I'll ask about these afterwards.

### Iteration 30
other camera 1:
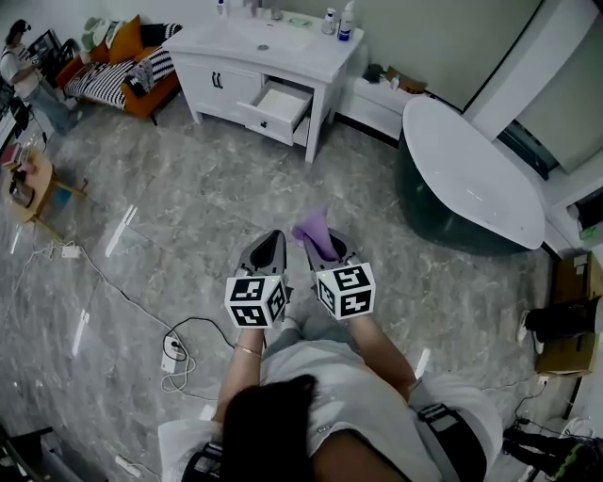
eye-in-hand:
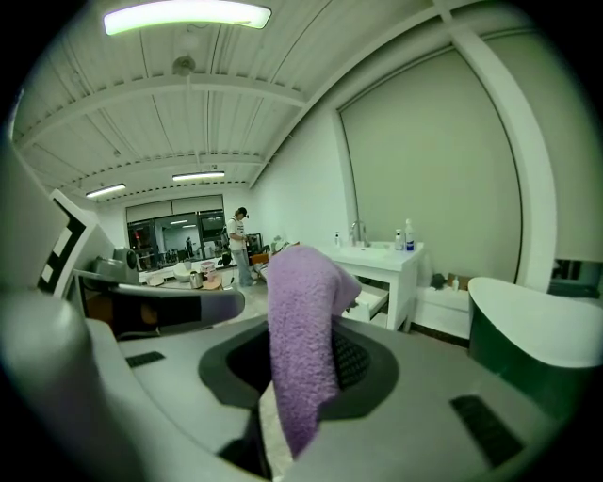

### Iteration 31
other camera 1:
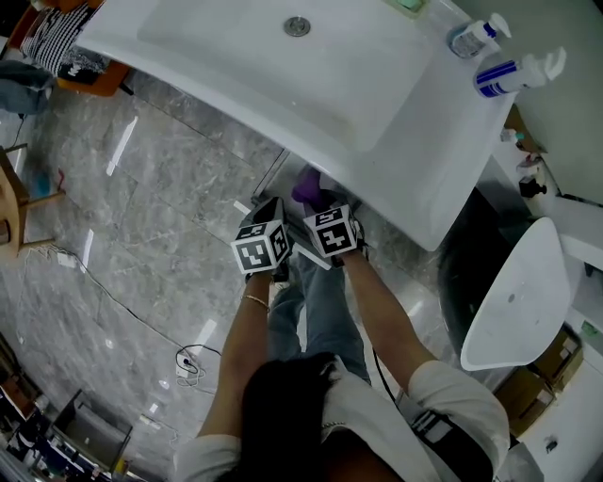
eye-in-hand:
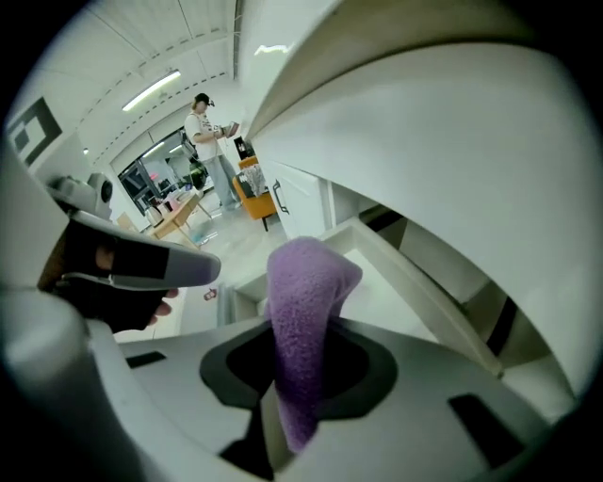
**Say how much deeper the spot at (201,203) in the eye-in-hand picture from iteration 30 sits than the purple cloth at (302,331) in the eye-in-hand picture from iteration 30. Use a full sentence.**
The distance from the camera to the spot at (201,203) in the eye-in-hand picture from iteration 30 minus the distance to the purple cloth at (302,331) in the eye-in-hand picture from iteration 30 comes out to 3.86 m.

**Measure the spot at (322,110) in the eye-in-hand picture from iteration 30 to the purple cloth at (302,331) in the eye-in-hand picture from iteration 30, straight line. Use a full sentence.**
The 3D distance between the spot at (322,110) in the eye-in-hand picture from iteration 30 and the purple cloth at (302,331) in the eye-in-hand picture from iteration 30 comes to 2.35 m.

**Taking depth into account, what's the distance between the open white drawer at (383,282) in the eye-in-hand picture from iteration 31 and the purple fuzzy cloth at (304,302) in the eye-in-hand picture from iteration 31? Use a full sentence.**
The 3D distance between the open white drawer at (383,282) in the eye-in-hand picture from iteration 31 and the purple fuzzy cloth at (304,302) in the eye-in-hand picture from iteration 31 comes to 0.16 m.

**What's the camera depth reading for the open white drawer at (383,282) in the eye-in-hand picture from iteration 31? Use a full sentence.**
The depth at the open white drawer at (383,282) in the eye-in-hand picture from iteration 31 is 0.19 m.

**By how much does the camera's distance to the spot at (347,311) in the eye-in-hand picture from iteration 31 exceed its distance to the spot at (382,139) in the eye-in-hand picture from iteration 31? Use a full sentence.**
Along the optical axis, the spot at (347,311) in the eye-in-hand picture from iteration 31 lies beyond the spot at (382,139) in the eye-in-hand picture from iteration 31 by 0.11 m.

